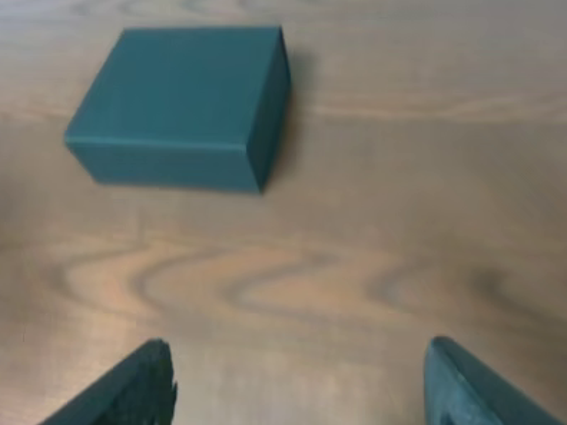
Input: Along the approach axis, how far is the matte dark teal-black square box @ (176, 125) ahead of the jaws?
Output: About 0.380 m along the axis.
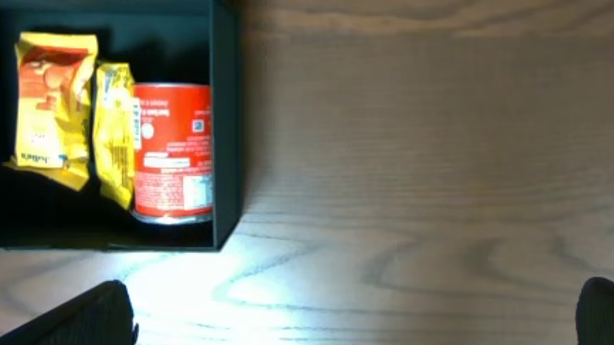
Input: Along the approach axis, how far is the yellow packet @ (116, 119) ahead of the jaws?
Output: About 0.254 m along the axis.
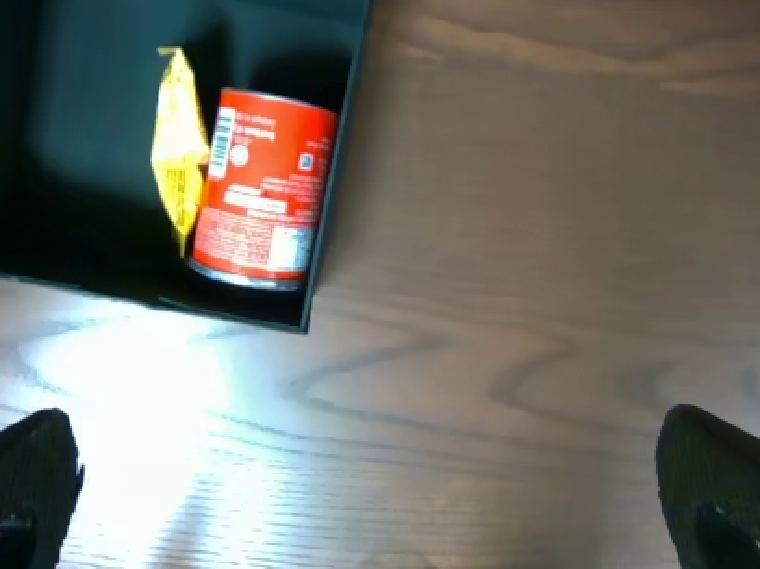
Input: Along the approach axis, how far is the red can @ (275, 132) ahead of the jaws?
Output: About 0.233 m along the axis.
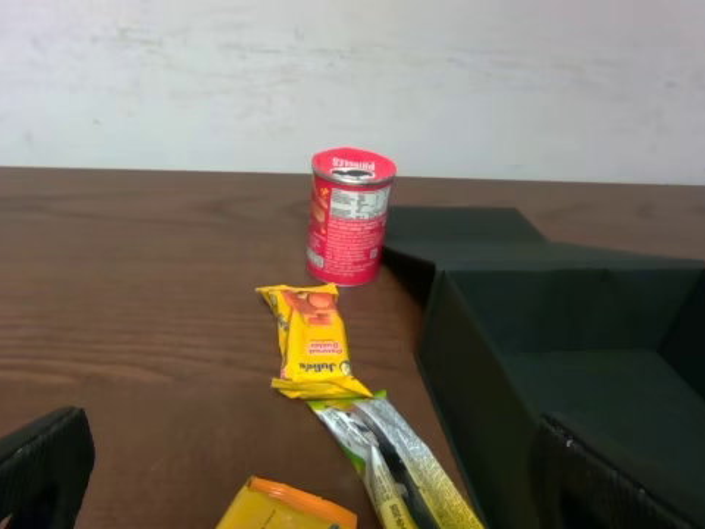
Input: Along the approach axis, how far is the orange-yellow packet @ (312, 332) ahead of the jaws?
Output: About 0.199 m along the axis.
